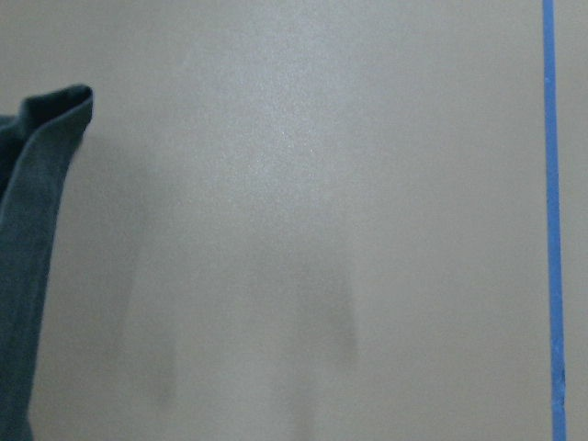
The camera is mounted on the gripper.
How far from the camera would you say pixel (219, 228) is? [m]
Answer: 0.192 metres.
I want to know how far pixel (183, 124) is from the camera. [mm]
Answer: 195 millimetres.
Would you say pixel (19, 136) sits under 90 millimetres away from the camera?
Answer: No.
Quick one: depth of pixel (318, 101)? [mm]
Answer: 222 millimetres.
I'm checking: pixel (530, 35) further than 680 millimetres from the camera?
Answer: No.
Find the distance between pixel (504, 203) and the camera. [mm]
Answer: 252 millimetres.
